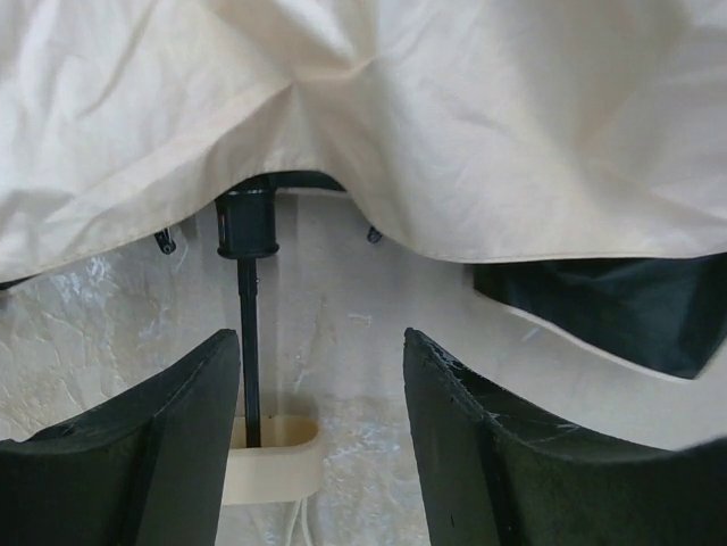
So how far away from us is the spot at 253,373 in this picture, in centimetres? 18.4
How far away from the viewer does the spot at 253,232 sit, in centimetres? 15.8
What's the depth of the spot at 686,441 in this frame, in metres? 0.239
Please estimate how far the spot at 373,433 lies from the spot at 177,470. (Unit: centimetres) 13.8
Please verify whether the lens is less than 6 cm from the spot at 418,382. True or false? false
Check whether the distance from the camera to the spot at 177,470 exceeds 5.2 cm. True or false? true
